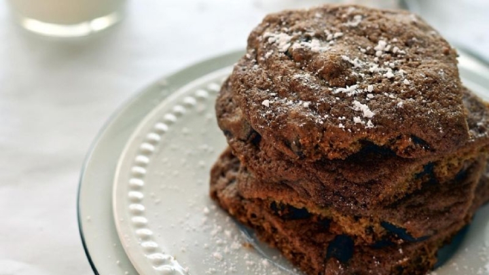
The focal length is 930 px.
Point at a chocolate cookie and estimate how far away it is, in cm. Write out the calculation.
Position in the image: (350, 85)
Edge pixels: (232, 72), (460, 95)
Size in pixels = sqrt((460 - 232)^2 + (95 - 72)^2) = 229 px
Actual size: about 8.0 cm
Depth = focal length * actual size / size in pixels = 930 * 8.0 / 229 = 32.5 cm
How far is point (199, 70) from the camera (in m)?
0.41
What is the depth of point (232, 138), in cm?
34.0
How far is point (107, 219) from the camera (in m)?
0.34
